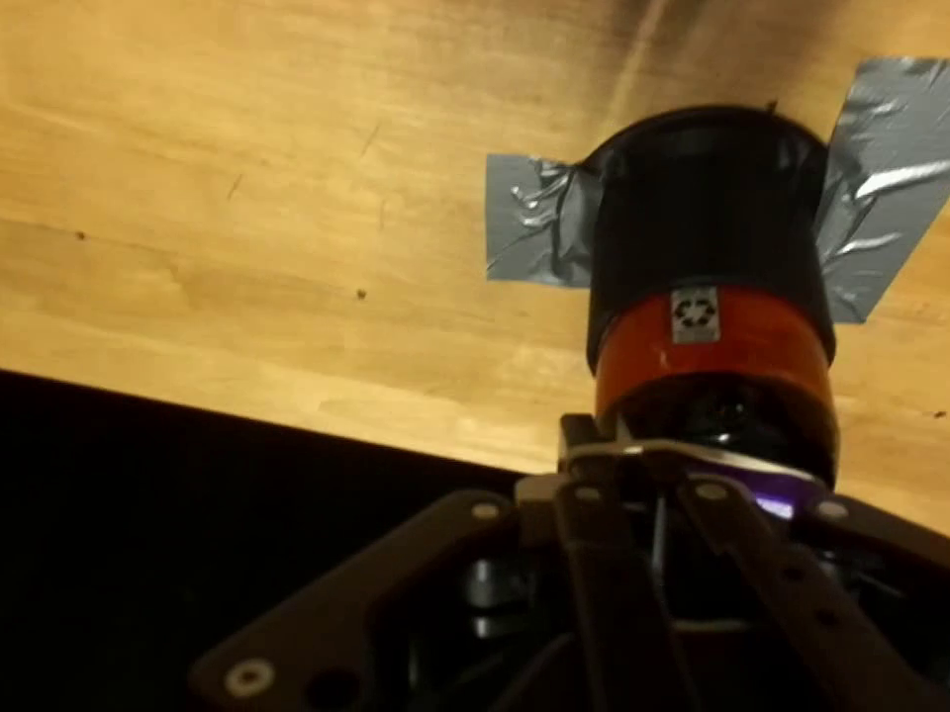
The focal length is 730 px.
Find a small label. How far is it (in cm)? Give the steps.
Pixel: (694, 313)
Edge pixels: (670, 317), (719, 314)
Size in pixels = √((719 - 670)² + (317 - 314)²) = 49 px
True size ≈ 1.4 cm
Distance = focal length · true size / size in pixels = 730 · 1.4 / 49 = 20.9 cm
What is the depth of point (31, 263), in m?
0.377
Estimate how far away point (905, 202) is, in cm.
26.9
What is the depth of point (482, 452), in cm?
47.7
